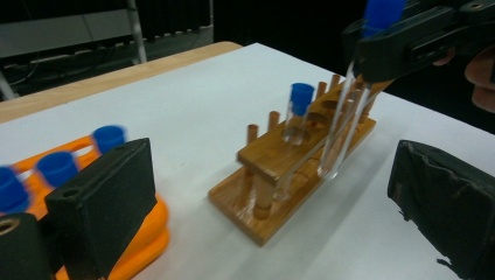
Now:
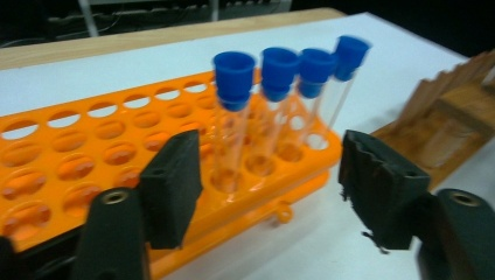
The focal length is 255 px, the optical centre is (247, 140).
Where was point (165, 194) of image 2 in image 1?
on the gripper
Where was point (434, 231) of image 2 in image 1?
on the gripper
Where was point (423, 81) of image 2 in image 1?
[249, 127]
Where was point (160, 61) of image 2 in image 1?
[21, 135]
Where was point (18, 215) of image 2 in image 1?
out of view
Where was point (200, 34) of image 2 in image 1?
[84, 91]
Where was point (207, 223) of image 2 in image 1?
out of view
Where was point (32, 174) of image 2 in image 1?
out of view
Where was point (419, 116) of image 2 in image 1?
hidden
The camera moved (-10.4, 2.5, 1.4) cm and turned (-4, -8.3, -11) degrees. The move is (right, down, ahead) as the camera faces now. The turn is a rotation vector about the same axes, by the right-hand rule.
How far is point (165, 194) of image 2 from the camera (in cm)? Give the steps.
In image 1: it moves with the camera, so can't triangulate
Depth ≈ 6.9 cm
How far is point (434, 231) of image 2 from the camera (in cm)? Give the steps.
In image 1: it moves with the camera, so can't triangulate
Depth ≈ 6.3 cm
